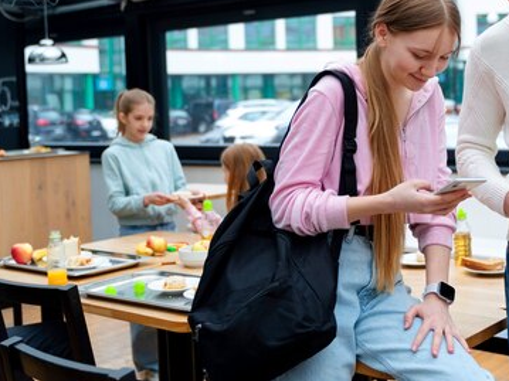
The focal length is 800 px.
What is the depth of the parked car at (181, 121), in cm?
703.1
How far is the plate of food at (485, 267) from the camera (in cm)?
256.2
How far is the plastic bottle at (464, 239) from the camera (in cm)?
278.3
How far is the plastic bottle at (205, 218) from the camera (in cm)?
328.5
